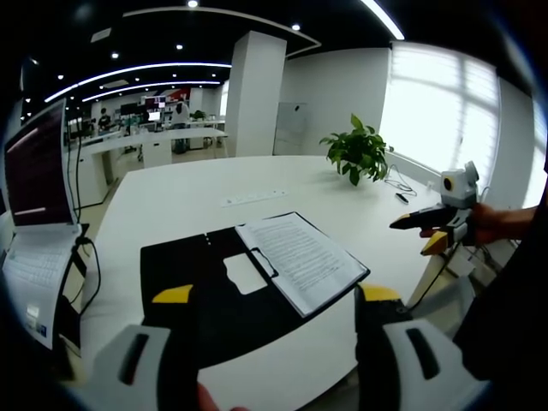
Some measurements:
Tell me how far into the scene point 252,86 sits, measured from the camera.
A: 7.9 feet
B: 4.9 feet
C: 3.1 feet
A
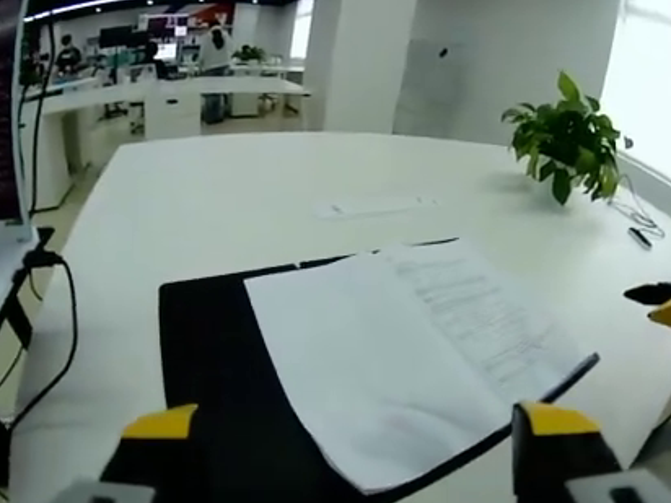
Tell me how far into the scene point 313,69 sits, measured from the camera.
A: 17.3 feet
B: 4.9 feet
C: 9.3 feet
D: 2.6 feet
C
